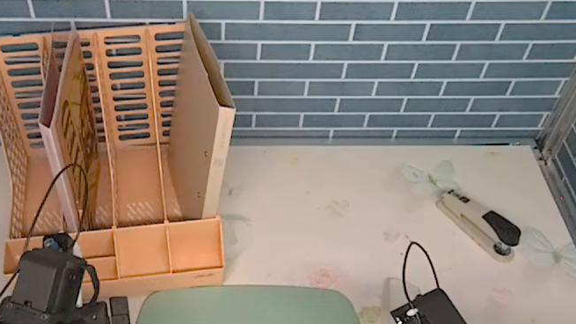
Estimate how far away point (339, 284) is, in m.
1.03
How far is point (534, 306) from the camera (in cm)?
103.1
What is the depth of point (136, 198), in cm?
114.7
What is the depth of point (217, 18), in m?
1.06
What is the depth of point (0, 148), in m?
1.01
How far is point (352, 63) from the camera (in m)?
1.13
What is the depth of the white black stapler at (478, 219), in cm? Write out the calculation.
Real size ≈ 14.7 cm
Edge pixels: (443, 191), (514, 247)
Apparent size = √((514 − 443)² + (247 − 191)²) = 90 px
Focal length ≈ 650 px
Depth = focal length × real size / apparent size = 650 × 14.7 / 90 = 106.2 cm
